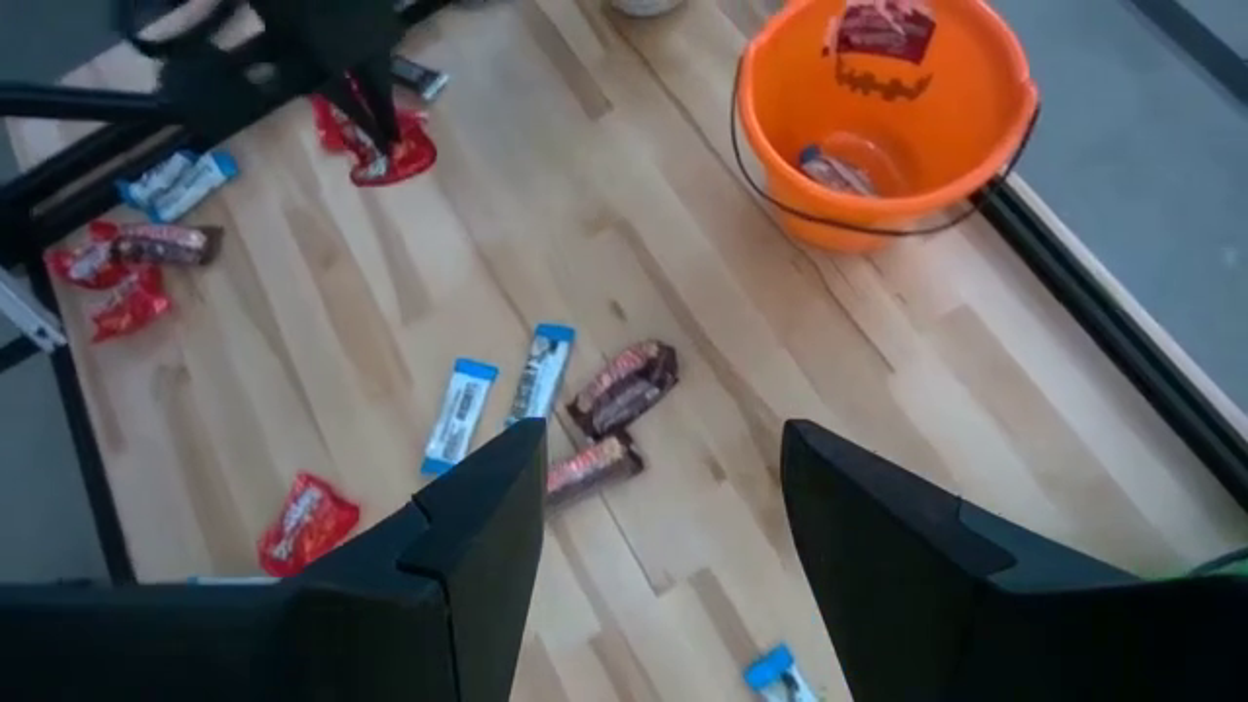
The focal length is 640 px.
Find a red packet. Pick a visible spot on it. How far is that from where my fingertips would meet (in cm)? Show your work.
Where the fingertips would meet: at (681, 454), depth ≈ 10.9 cm
Red packet: at (137, 303), depth ≈ 55.5 cm
Ahead = object depth - fingertip depth = 55.5 - 10.9 = 44.6 cm
Right of the fingertips ≈ -43.8 cm
Down from the fingertips ≈ -5.7 cm
Distance = √(ahead² + right² + down²) = √(44.6² + (-43.8)² + (-5.7)²) = 62.8 cm
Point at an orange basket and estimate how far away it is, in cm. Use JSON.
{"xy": [886, 80], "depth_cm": 45.9}
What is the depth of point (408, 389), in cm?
51.5
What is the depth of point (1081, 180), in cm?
131.3
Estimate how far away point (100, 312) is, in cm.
56.0
